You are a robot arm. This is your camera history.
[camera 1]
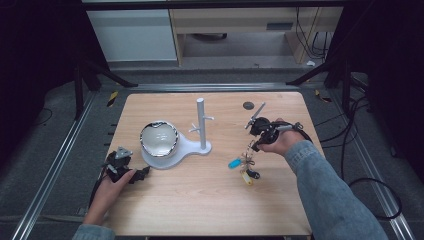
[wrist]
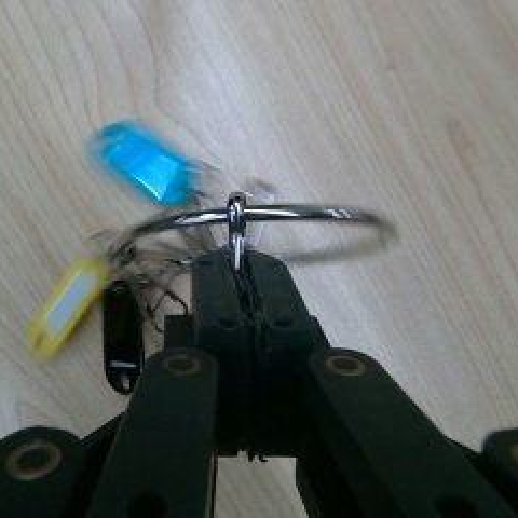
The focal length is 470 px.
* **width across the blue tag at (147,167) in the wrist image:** 23 millimetres
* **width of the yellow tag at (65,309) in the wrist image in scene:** 15 millimetres
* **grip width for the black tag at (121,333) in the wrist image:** 15 millimetres
